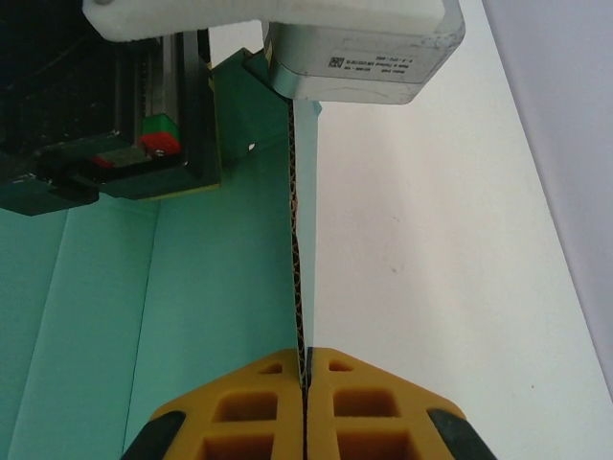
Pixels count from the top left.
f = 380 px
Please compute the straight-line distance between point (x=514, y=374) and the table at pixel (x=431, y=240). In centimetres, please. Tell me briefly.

About 14 centimeters, straight-line.

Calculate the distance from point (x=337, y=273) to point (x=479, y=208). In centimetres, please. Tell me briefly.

It's about 17 centimeters.

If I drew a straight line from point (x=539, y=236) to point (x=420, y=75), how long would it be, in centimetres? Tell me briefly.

36 centimeters

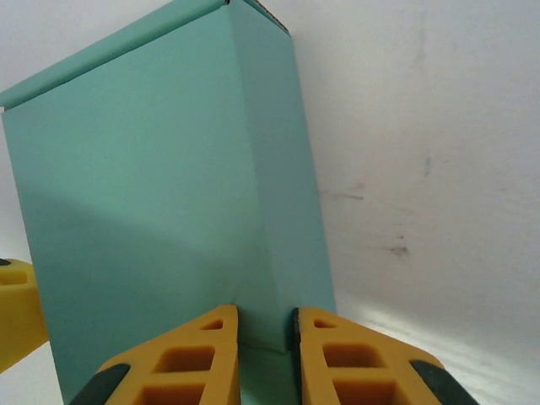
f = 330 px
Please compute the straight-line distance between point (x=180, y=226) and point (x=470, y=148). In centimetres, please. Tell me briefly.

About 8 centimeters, straight-line.

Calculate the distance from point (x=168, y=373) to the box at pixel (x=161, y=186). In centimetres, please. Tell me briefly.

It's about 5 centimeters.

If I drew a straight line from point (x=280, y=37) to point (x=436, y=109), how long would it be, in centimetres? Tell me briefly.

5 centimeters

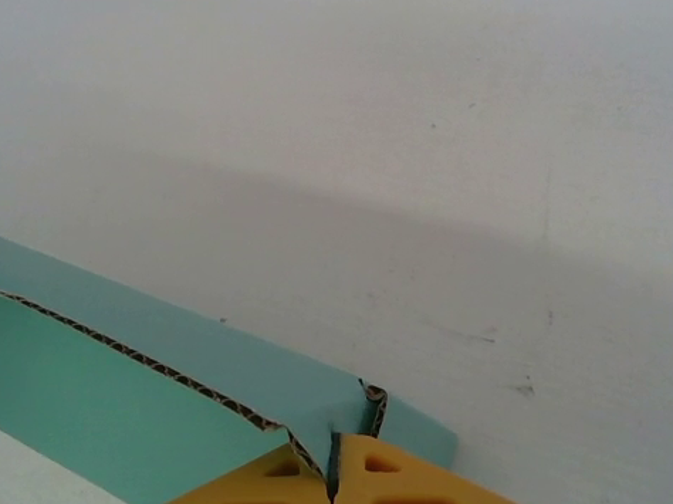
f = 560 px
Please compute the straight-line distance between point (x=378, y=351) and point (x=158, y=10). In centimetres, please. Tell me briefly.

About 26 centimeters, straight-line.

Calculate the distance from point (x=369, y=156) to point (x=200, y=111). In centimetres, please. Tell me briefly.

It's about 10 centimeters.

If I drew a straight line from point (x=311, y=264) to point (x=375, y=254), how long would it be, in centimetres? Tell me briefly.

3 centimeters

